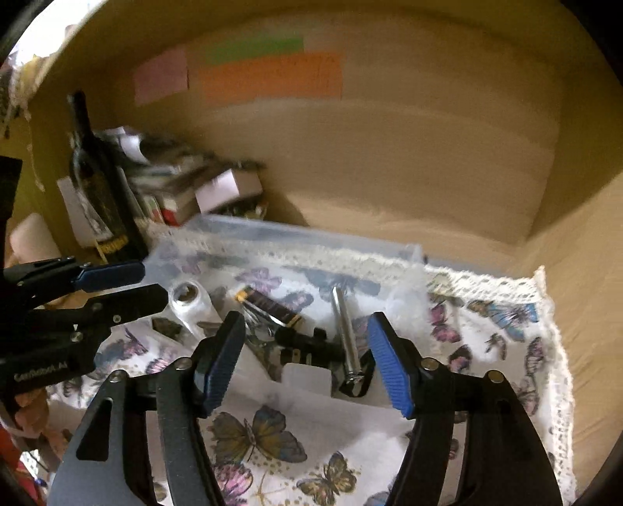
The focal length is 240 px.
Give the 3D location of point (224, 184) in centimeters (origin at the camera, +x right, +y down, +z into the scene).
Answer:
(-10.3, -9.4, 28.6)

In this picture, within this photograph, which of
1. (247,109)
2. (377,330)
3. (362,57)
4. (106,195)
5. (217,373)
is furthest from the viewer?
(247,109)

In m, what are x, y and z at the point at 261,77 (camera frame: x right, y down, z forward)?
(-0.058, -0.238, 0.247)

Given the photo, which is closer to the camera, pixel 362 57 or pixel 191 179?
pixel 362 57

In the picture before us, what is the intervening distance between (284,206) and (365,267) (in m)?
0.158

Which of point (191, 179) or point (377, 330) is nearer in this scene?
point (377, 330)

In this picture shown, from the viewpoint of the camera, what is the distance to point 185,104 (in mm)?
291

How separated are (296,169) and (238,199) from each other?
9.1 centimetres

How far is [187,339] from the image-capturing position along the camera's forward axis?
21.3 centimetres

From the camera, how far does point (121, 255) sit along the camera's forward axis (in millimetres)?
276

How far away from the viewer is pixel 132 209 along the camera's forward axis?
0.281 metres

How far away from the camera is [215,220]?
0.264 m

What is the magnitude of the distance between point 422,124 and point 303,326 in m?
0.270

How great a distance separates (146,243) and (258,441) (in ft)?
1.068

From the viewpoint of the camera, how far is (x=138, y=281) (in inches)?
6.04

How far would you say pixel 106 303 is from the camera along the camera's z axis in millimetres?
93

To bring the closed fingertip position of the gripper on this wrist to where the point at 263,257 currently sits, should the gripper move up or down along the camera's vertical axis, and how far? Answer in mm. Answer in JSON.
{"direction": "up", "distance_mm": 37}

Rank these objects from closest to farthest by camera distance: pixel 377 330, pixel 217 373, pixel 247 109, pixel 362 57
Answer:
1. pixel 217 373
2. pixel 377 330
3. pixel 362 57
4. pixel 247 109

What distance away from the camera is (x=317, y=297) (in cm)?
26.3

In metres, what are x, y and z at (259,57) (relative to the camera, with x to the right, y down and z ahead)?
(-0.060, -0.262, 0.228)

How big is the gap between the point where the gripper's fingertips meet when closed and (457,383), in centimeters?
8.5

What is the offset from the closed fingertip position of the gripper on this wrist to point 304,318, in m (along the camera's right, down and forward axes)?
(-0.002, 0.026, 0.111)

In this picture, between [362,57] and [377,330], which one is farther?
[362,57]

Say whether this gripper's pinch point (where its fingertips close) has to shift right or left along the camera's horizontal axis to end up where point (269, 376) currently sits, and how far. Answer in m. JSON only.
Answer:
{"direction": "left", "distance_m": 0.031}

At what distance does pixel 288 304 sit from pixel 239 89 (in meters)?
0.293

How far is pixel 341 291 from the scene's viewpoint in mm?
264

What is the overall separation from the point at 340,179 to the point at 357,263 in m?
0.116
